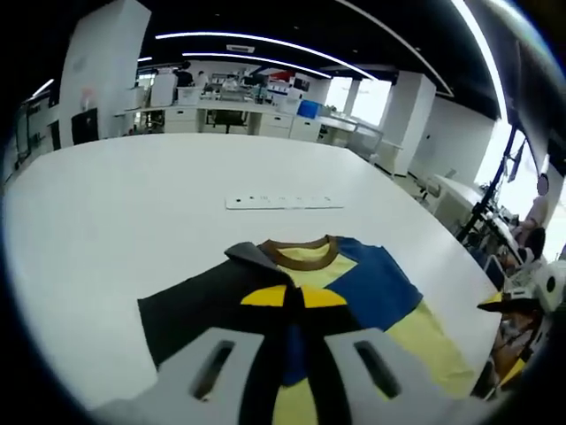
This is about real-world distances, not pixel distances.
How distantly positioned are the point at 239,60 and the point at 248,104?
14.356 feet

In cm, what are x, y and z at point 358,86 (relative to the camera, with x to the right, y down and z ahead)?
(235.9, -427.9, 522.2)

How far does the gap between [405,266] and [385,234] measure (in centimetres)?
10.8

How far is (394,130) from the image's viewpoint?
3.677 metres

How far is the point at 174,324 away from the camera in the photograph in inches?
6.23

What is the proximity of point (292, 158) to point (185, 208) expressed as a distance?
465 mm

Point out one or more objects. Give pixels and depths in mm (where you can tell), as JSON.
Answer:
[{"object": "long white strip", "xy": [283, 202], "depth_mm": 435}, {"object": "white table", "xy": [115, 204]}, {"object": "brown collar", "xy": [301, 252], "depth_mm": 306}]

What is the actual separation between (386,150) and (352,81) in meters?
3.646

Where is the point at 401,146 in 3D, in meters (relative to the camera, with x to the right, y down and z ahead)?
(2.512, -1.407, 3.541)

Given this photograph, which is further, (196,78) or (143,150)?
(196,78)

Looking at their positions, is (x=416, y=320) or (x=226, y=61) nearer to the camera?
(x=416, y=320)

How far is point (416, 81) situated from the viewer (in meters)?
2.758

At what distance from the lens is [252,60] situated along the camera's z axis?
195.56 inches

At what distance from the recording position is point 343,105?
19.070 feet

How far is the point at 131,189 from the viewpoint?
0.335m

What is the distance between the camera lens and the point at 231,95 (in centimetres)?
297.4

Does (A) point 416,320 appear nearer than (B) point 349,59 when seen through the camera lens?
Yes

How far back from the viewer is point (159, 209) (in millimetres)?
313
